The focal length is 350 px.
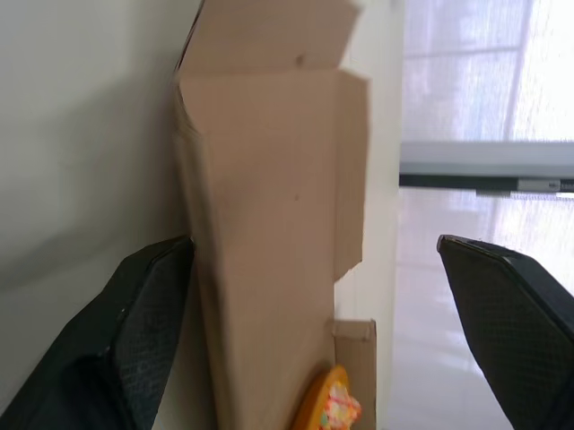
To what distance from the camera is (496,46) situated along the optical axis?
755 mm

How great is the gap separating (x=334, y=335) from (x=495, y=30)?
0.78 meters

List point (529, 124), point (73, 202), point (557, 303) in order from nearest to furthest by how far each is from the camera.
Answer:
point (557, 303), point (73, 202), point (529, 124)

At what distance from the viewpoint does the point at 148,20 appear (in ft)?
0.32

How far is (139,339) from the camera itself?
64 mm

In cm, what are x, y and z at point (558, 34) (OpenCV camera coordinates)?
(54.8, -36.9, 71.3)

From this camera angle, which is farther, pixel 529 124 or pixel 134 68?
pixel 529 124

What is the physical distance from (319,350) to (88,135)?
227 millimetres

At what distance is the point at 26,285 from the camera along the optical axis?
0.07 metres

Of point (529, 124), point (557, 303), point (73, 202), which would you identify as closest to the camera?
point (557, 303)

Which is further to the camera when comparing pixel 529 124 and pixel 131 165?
pixel 529 124

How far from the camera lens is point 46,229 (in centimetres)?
7.9

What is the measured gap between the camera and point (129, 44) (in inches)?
3.72

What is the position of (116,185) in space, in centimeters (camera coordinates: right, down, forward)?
(-4.5, -0.8, 9.2)

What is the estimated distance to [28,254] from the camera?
2.98 inches

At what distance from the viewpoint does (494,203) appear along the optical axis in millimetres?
856

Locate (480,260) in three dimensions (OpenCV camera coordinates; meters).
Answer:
(0.044, 0.010, 0.080)

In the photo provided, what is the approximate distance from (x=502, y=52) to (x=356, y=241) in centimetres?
68.4

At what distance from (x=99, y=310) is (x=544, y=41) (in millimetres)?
949

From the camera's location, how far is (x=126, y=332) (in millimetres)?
60

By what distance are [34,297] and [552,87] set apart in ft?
3.13
